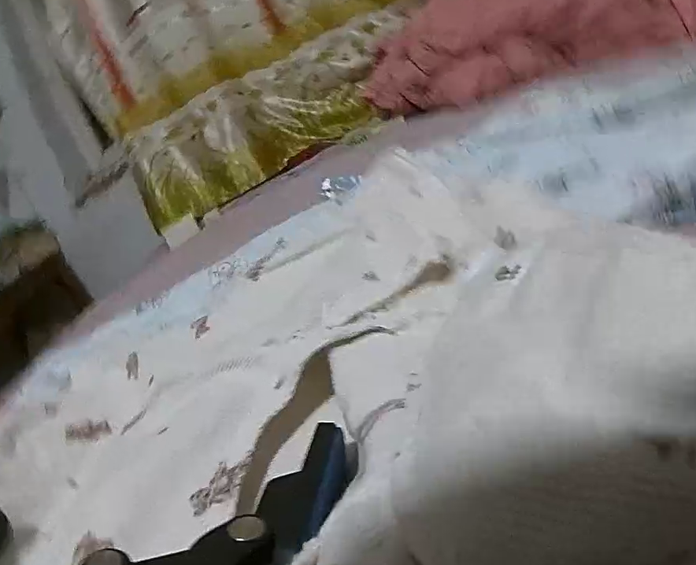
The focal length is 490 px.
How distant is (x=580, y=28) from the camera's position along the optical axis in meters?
0.820

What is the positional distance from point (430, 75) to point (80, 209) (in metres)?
1.276

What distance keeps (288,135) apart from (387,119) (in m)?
0.339

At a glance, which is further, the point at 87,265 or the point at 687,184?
the point at 87,265

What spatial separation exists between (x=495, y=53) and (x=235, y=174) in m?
0.773

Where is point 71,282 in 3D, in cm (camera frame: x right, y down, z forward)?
(-102.5, -1.7, 157.8)

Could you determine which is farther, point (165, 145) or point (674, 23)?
point (165, 145)

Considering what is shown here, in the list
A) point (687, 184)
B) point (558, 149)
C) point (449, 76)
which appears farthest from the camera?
point (449, 76)

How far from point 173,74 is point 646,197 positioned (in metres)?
1.358

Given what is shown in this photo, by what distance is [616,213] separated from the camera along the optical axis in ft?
0.571

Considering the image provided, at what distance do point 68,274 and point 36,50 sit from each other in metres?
0.919

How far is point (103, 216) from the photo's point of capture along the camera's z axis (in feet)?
5.076

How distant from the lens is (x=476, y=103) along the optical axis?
37.21 inches

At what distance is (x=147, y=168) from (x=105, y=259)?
1.530 ft

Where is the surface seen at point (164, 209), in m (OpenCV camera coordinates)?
(-0.548, -0.219, 1.356)

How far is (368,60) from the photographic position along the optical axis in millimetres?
1271

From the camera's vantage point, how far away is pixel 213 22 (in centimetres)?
126.2

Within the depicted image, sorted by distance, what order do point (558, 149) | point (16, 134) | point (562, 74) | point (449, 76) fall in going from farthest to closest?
point (16, 134) > point (449, 76) > point (562, 74) > point (558, 149)

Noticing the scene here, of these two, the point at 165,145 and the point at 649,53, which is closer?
the point at 649,53

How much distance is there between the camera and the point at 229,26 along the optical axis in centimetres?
127.8

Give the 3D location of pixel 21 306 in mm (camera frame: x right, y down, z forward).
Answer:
(-1061, 56, 1304)

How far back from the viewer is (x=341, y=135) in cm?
139.3

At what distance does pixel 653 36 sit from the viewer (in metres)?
0.682
